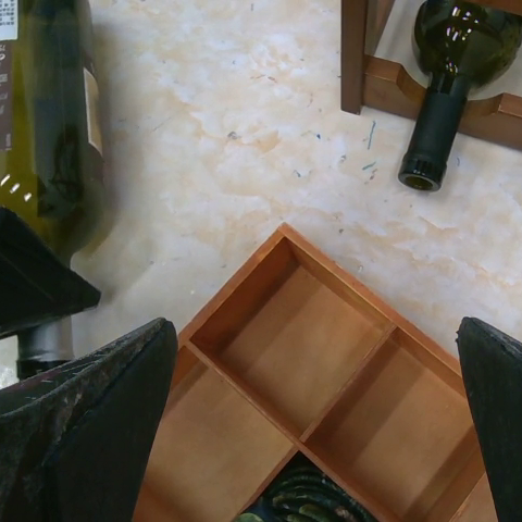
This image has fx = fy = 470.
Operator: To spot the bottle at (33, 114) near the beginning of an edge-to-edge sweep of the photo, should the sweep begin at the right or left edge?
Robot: Left
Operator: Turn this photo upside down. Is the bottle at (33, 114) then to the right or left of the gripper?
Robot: Right
